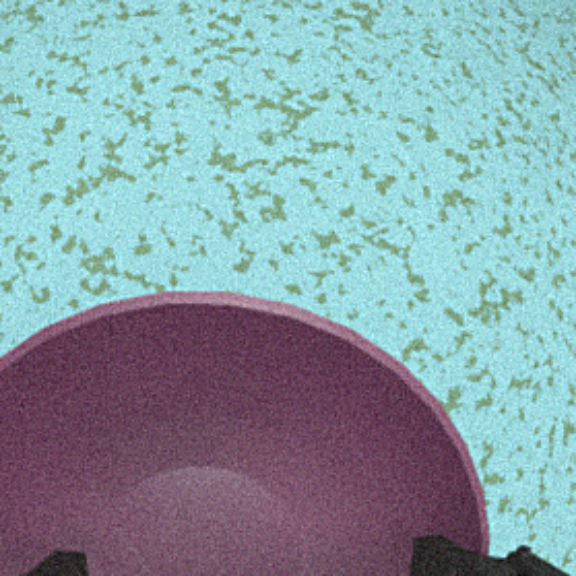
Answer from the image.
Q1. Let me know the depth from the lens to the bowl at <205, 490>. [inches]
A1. 4.9

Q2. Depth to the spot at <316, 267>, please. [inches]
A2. 6.0

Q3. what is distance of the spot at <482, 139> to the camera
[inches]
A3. 7.2

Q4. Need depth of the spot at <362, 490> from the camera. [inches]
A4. 4.9

